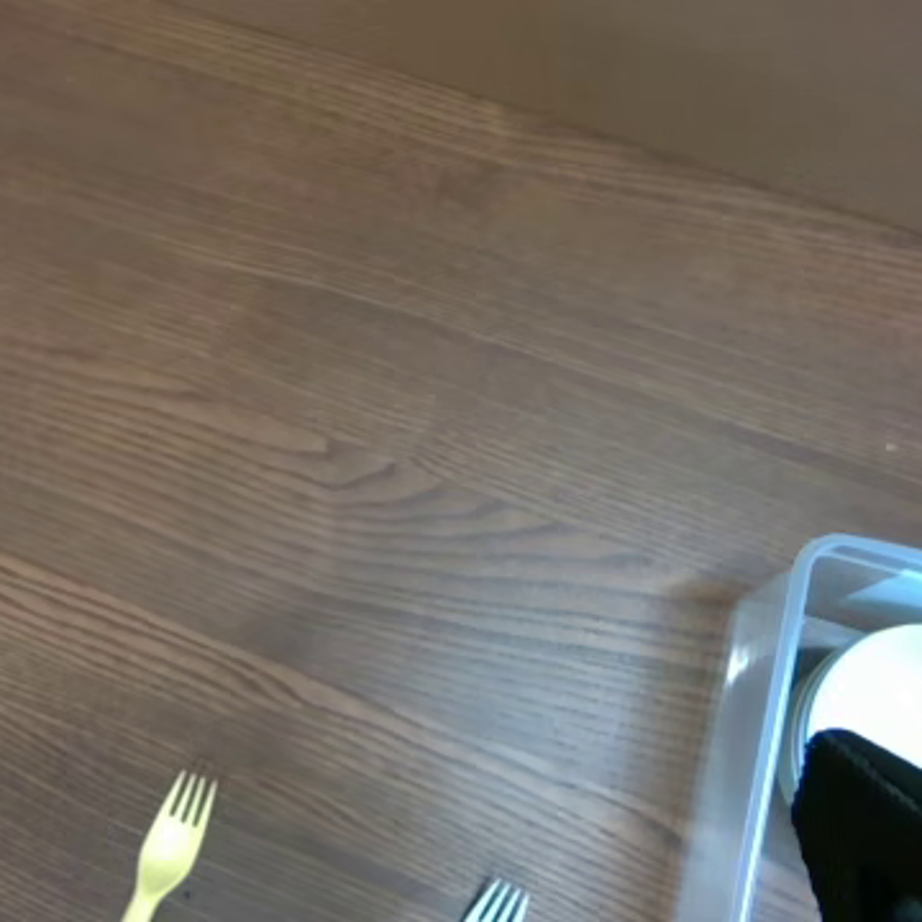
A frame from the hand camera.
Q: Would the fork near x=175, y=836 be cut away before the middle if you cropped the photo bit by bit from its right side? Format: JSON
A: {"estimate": "no"}
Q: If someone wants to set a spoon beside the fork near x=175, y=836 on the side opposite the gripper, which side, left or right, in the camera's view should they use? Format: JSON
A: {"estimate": "left"}
